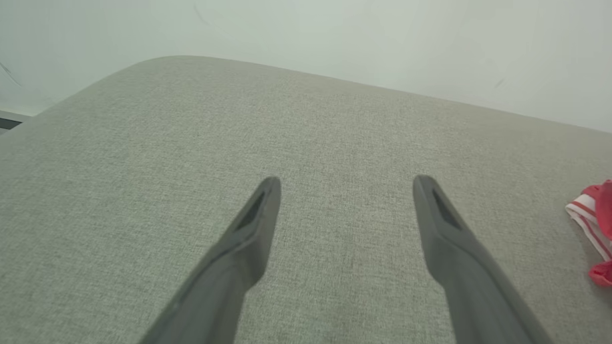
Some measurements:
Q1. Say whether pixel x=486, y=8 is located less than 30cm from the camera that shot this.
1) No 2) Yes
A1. 1)

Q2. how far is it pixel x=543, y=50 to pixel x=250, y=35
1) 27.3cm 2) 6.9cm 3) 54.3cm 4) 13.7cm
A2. 3)

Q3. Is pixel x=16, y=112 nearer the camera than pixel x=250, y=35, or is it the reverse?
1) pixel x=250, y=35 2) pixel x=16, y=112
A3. 1)

